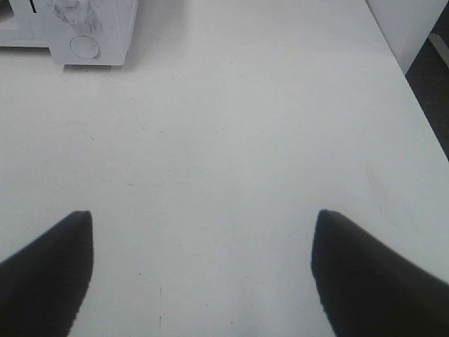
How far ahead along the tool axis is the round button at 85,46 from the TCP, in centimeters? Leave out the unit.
40
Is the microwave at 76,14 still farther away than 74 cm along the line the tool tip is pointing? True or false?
False
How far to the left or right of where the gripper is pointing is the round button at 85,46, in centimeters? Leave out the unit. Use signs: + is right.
-14
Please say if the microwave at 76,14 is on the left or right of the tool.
left
